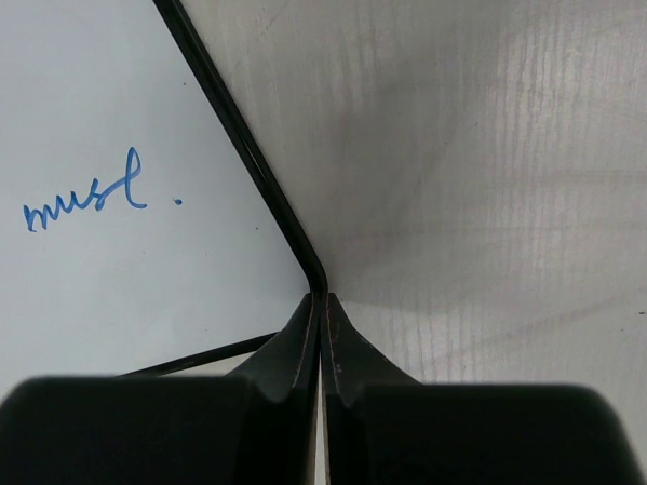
Prompt: is point (341, 177) behind point (107, 320) depth-wise
Return a boolean.
Response: false

Prompt: Relative to the camera, is point (365, 323) farther off than point (635, 107)? Return a boolean.
Response: true

Prompt: Camera distance of point (254, 117) (centimetres)? Just the number.
Response: 13.8

Prompt: How far from the camera would you say point (433, 301) is (centimetres)? Just the number.
Response: 15.2

Prompt: Under 20 centimeters from the camera, point (541, 27)? Return a boolean.
Response: true

Prompt: Estimate the distance that separates point (365, 323) and point (541, 27). Answer in centimetres. Just the number.
Response: 11.0

